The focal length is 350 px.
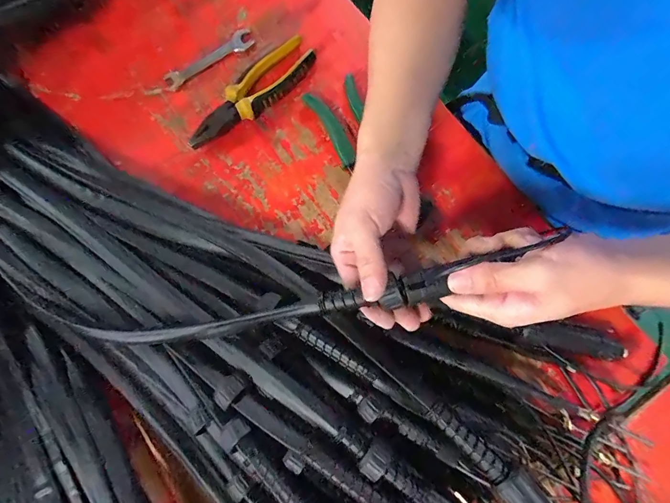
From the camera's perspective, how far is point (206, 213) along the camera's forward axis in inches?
16.37

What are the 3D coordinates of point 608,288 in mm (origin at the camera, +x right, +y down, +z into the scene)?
(195, 26, 249)

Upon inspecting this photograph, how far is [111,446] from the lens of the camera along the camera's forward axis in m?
0.370

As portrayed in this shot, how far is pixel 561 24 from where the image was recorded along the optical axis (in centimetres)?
30.8

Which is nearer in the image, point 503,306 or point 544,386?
point 503,306

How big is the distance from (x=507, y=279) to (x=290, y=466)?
0.237 meters

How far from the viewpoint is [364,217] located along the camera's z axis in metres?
0.286

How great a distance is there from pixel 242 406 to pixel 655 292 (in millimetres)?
333

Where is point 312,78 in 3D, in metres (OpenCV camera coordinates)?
(-0.030, -0.232, 0.470)

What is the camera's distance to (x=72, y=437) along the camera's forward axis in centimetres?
36.0

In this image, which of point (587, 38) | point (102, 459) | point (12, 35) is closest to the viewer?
point (587, 38)

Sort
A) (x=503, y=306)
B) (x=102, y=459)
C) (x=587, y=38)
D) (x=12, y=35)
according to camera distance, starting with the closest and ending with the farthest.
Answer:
(x=503, y=306), (x=587, y=38), (x=102, y=459), (x=12, y=35)

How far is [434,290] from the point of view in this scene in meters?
0.281

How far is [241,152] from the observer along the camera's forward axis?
44.7cm

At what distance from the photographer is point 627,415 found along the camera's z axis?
14.69 inches

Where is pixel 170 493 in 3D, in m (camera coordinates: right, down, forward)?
(-0.175, 0.257, 0.370)

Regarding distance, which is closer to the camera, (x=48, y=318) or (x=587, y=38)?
(x=587, y=38)

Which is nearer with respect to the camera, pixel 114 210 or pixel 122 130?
pixel 114 210

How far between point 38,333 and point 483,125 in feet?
1.853

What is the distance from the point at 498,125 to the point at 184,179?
15.45 inches

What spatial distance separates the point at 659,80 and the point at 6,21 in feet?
2.305

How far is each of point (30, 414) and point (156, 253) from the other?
205 millimetres

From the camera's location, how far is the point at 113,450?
36.9 cm
